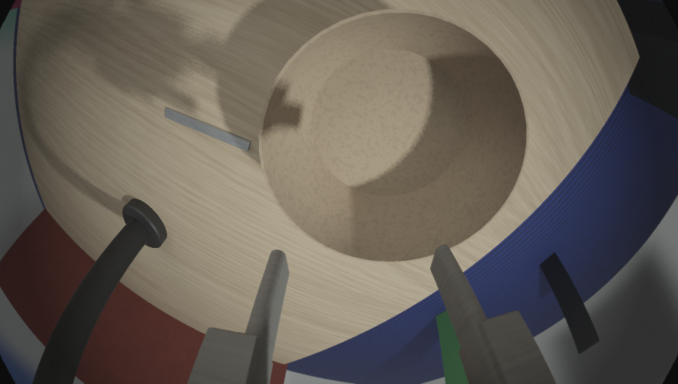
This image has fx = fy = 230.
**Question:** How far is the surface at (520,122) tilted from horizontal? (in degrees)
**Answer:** 85 degrees

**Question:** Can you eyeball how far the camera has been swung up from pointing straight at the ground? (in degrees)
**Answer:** 34 degrees

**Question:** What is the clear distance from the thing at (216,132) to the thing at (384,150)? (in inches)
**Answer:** 2.2 in

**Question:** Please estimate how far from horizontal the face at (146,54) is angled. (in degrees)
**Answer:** 0 degrees

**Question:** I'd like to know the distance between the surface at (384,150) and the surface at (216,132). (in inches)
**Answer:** 6.2 in

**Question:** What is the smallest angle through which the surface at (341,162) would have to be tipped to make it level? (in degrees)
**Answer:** 0 degrees

